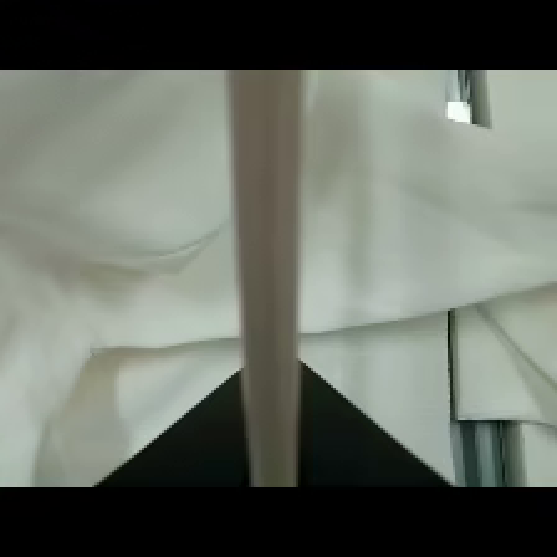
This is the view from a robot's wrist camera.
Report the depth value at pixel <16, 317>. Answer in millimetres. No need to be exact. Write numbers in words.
two hundred fifty-six millimetres
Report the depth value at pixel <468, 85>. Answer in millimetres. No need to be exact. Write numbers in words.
three hundred twenty millimetres
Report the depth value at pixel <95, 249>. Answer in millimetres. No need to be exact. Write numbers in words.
two hundred sixty-four millimetres
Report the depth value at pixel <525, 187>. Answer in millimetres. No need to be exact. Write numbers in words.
three hundred one millimetres
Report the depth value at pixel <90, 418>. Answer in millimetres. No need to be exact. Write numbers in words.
two hundred fifty-seven millimetres
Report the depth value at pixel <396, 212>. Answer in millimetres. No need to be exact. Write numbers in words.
two hundred ninety-seven millimetres
